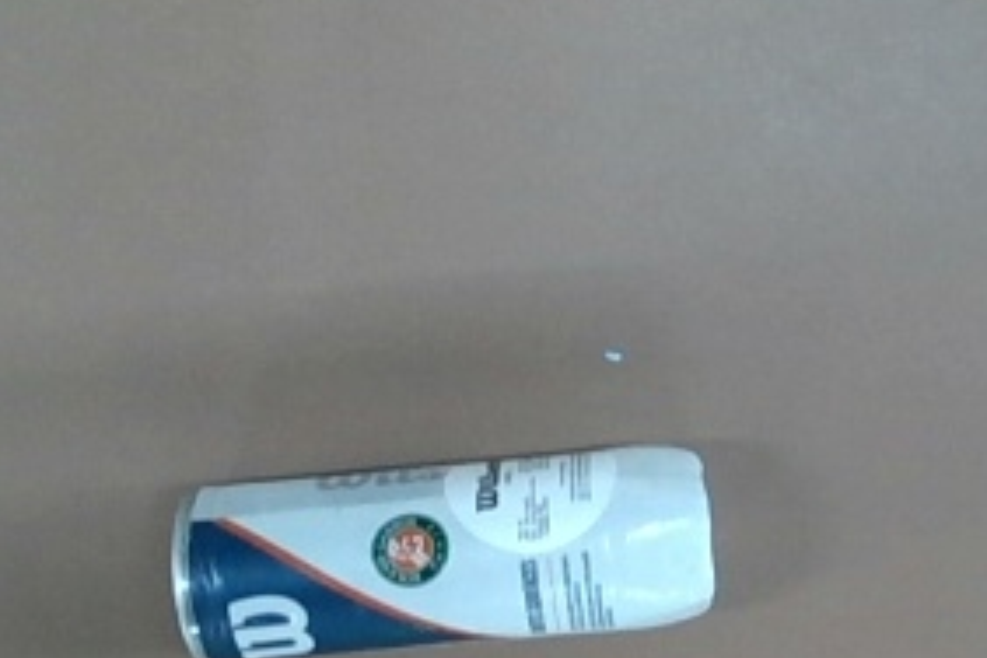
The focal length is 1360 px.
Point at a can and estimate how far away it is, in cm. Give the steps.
Pixel: (589, 540)
Edge pixels: (171, 578), (708, 531)
Span in the image = √((708 − 171)² + (578 − 531)²) = 539 px
Actual span ≈ 21.0 cm
Depth = focal length × actual span / span in the image = 1360 × 21.0 / 539 = 53.0 cm
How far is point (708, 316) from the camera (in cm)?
57.7
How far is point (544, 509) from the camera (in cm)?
53.1
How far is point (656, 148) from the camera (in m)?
0.561
